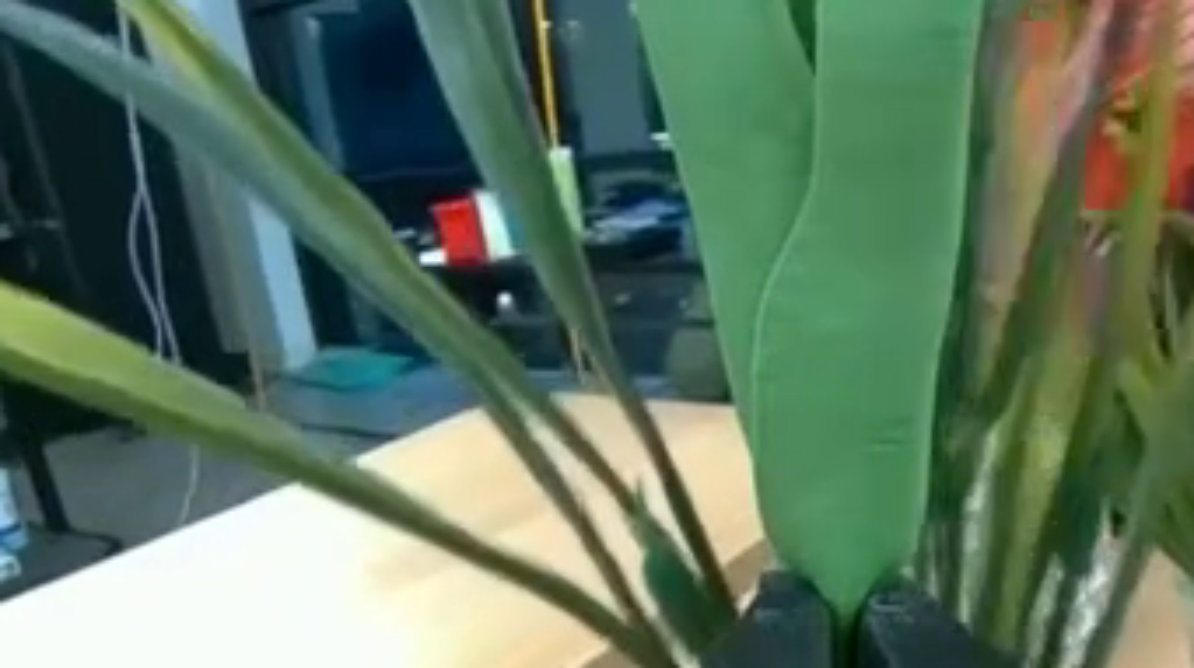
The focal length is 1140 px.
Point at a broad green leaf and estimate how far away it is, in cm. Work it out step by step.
Position in the image: (852, 309)
Edges: (808, 189), (961, 209)
Apparent span = √((961 - 808)² + (209 - 189)²) = 154 px
True span ≈ 1.4 cm
Distance = focal length · true span / apparent span = 1140 · 1.4 / 154 = 10.4 cm
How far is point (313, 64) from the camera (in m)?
4.066
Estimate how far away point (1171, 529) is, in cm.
24.9
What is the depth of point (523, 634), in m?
0.278
